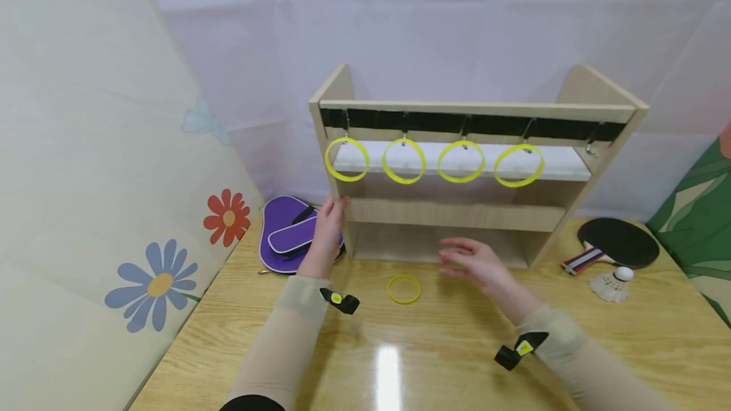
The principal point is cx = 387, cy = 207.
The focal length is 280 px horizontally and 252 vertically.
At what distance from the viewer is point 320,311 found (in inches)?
16.09

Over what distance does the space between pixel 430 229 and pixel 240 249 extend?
45.7 cm

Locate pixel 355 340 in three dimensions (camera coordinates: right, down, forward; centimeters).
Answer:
(-5.7, 26.5, 49.9)

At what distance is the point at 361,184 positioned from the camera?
731mm

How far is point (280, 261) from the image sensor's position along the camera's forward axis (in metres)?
0.612

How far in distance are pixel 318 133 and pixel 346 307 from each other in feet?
0.967

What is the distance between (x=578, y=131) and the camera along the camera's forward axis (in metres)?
0.358

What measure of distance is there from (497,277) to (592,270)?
32.1cm

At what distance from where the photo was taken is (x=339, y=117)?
36.7 cm

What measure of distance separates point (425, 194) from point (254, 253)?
0.443 metres

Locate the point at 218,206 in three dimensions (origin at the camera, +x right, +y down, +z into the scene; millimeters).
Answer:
(-370, 1, 611)

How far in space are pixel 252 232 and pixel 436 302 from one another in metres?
0.480

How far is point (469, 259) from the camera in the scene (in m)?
0.449

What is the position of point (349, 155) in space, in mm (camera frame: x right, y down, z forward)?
(-60, -90, 446)

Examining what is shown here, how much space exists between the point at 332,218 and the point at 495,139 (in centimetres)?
28.7

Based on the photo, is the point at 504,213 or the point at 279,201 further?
the point at 279,201

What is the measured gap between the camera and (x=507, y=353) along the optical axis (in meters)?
0.390

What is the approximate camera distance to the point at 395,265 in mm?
621

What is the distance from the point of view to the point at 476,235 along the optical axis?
0.665 metres
